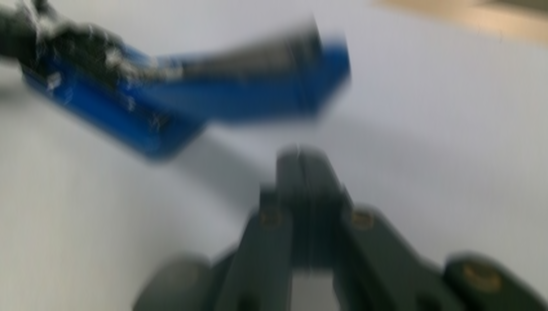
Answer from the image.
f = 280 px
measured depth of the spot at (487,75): 18.1 centimeters
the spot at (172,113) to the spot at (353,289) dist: 11.8 centimeters
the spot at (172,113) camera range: 14.3 centimeters
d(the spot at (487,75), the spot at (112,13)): 29.6 centimeters
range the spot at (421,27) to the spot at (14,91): 29.4 centimeters
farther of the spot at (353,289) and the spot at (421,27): The spot at (421,27)
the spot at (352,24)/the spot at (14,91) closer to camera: The spot at (14,91)
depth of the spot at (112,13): 24.2 centimeters
